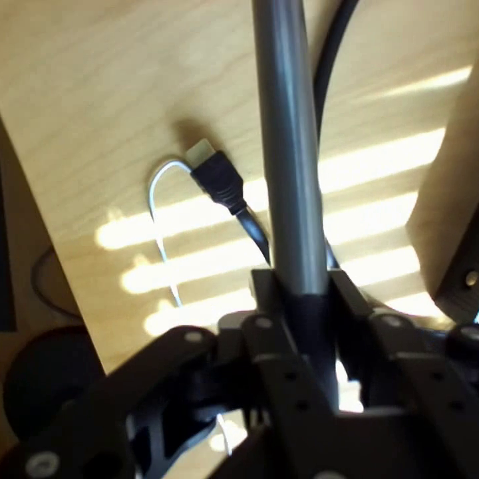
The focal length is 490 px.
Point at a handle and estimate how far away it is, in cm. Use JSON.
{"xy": [289, 134], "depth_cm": 14.6}
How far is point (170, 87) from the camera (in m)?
0.244
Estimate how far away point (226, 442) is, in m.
0.292
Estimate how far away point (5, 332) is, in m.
1.101
